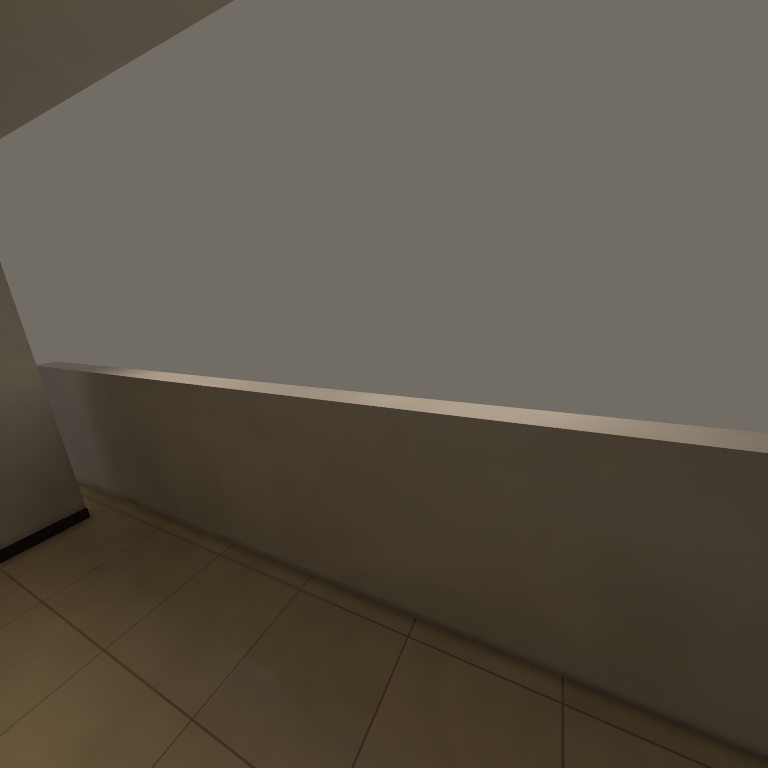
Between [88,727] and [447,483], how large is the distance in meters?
1.311

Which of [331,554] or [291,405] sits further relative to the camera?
[331,554]

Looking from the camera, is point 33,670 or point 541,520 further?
point 33,670

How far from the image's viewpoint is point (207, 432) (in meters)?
1.585

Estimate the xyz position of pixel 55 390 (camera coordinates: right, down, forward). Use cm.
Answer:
(-210.6, 4.2, 219.7)

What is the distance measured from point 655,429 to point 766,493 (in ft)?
0.733

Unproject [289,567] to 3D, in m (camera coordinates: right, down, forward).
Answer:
(-0.437, 0.849, 1.585)

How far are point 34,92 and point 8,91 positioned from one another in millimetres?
78

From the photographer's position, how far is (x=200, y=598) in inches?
57.11

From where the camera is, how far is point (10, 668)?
121.5cm

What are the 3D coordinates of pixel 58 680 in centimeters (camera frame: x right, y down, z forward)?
(-110.9, 101.0, 116.8)

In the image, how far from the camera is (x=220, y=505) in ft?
5.599

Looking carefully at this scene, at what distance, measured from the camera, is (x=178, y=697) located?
3.602 ft

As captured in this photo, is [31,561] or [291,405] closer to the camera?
[291,405]

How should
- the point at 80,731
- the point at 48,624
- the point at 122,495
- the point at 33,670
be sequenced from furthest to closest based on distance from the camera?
the point at 122,495, the point at 48,624, the point at 33,670, the point at 80,731

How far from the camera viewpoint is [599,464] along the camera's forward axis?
869mm

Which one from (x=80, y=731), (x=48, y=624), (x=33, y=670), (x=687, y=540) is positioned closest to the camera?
(x=687, y=540)

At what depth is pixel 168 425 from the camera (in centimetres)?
171.6

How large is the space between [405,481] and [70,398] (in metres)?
2.258

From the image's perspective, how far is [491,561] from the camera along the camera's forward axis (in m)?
1.092

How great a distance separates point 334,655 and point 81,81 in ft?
7.066

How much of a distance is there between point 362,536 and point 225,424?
2.500ft

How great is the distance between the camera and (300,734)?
0.989 m
